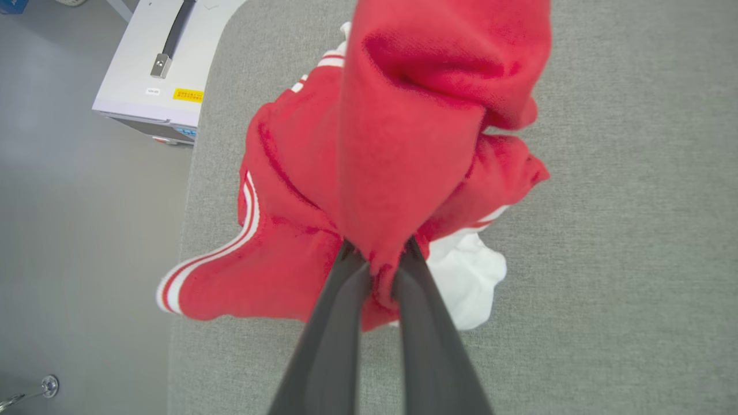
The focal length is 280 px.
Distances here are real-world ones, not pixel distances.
line length point (512, 334) to point (98, 233):
87 cm
point (650, 57) z-depth:
18 cm
line length point (619, 271) to point (650, 57):
14 cm
measured depth of point (98, 233):
64 cm
point (57, 299) compared to point (512, 334), nearer:
Point (512, 334)
